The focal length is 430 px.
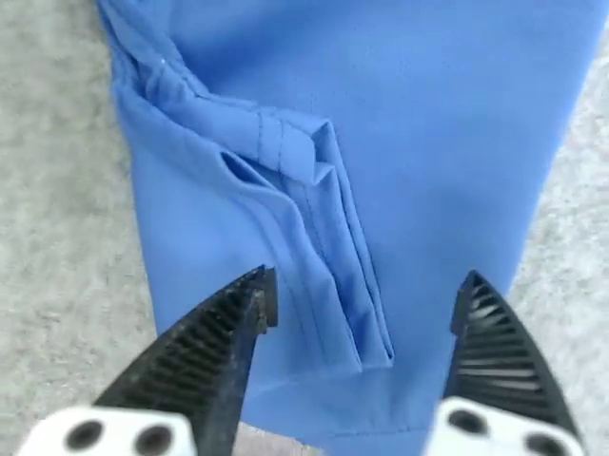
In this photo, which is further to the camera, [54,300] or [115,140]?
[54,300]

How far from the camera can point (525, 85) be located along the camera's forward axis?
135mm

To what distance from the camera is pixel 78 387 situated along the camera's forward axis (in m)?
0.198

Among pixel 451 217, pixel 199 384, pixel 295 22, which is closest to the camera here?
pixel 199 384

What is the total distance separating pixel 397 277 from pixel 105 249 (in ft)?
0.361

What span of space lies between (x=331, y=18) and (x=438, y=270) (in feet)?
0.306

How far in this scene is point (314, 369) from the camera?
0.542ft

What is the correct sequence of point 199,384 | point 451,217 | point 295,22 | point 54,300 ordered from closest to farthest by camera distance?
point 199,384 < point 295,22 < point 451,217 < point 54,300

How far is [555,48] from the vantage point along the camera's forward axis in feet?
0.429

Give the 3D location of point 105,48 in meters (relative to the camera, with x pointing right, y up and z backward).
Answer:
(-0.059, 0.053, -0.132)

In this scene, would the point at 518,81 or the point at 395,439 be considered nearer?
the point at 518,81

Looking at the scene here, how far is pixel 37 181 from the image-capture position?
0.498ft

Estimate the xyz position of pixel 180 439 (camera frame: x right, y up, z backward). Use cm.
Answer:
(-2.0, -3.6, -7.2)

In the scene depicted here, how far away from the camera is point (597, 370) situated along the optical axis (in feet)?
0.656

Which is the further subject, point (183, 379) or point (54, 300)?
point (54, 300)

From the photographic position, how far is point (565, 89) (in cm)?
13.6

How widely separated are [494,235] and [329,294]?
62mm

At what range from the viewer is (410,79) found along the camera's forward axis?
0.445 ft

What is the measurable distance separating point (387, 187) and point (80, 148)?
0.347 ft

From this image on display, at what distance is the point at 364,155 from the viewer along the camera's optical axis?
14.7 centimetres

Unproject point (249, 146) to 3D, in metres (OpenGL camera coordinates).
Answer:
(-0.016, 0.025, -0.138)

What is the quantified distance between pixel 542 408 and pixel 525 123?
94mm

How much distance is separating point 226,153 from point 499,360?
0.094 metres
